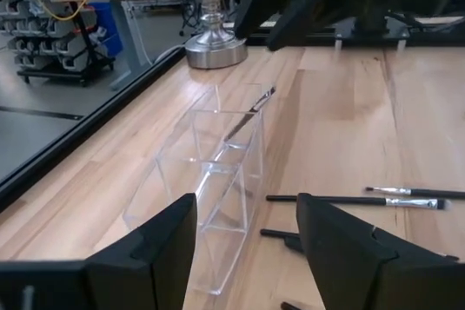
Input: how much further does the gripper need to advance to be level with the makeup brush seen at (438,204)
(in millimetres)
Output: 112
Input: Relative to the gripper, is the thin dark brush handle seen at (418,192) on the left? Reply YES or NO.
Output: NO
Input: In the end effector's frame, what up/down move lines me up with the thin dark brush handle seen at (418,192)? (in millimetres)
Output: down: 57
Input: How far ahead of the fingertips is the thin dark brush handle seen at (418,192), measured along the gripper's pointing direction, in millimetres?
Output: 126
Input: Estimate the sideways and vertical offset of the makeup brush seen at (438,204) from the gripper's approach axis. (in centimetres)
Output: right: 17 / down: 6
